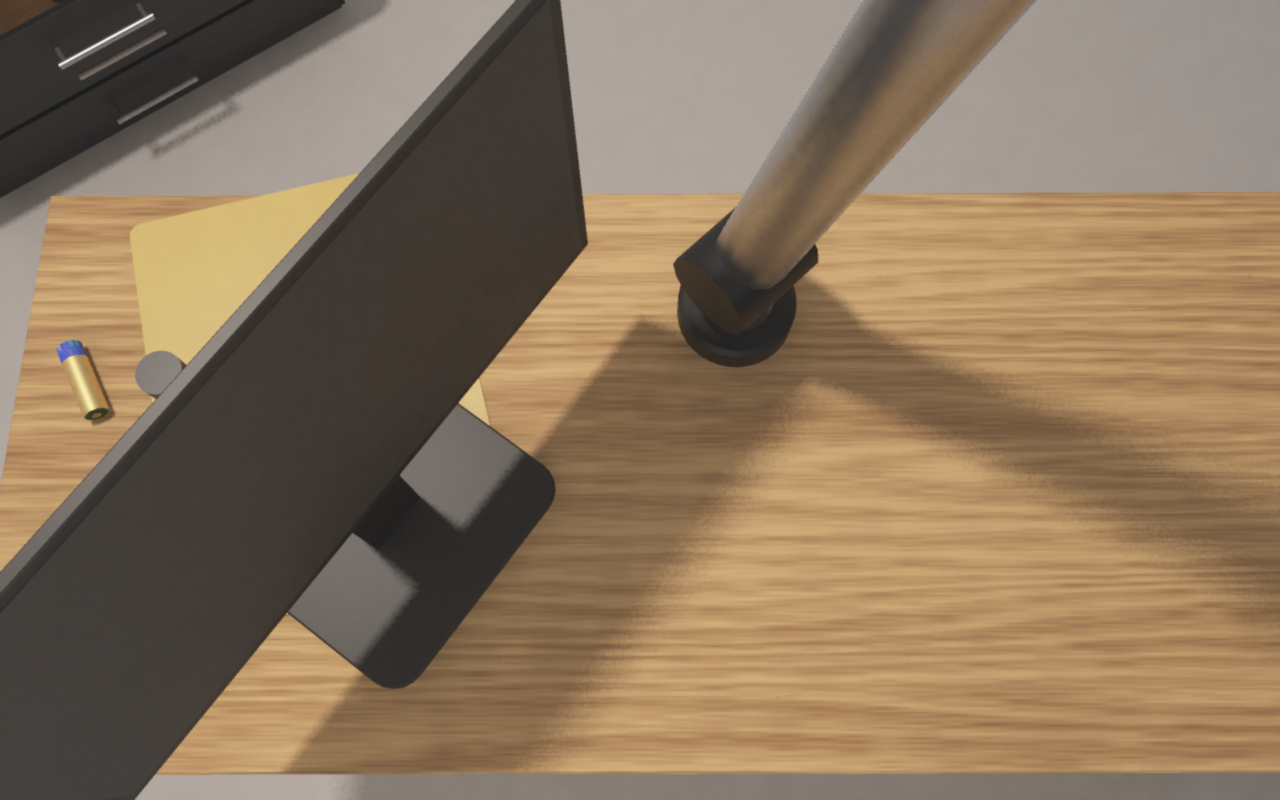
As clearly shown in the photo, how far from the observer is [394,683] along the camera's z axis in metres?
0.854

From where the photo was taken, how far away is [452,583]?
877 millimetres

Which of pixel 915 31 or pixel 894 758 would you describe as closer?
pixel 915 31

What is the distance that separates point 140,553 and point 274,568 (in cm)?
16.3

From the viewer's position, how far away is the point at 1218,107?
78.76 inches

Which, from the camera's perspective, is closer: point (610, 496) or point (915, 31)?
point (915, 31)

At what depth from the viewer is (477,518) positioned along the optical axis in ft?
2.928

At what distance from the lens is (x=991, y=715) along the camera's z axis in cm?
85.7

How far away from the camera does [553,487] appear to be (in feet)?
2.954

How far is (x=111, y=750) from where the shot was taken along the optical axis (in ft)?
2.107

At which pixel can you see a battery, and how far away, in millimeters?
[82,380], 919 millimeters

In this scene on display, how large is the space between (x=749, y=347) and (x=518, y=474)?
22.2 centimetres

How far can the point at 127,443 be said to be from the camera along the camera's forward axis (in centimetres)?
47.1

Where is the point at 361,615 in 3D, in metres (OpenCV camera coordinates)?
(-0.225, 0.174, 0.870)

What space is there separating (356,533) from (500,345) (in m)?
0.179

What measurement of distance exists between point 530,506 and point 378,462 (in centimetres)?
18.8

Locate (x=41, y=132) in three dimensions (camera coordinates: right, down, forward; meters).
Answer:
(-1.041, -0.465, 1.875)

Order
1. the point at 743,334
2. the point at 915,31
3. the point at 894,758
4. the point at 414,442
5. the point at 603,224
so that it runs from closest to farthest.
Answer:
the point at 915,31
the point at 414,442
the point at 894,758
the point at 743,334
the point at 603,224
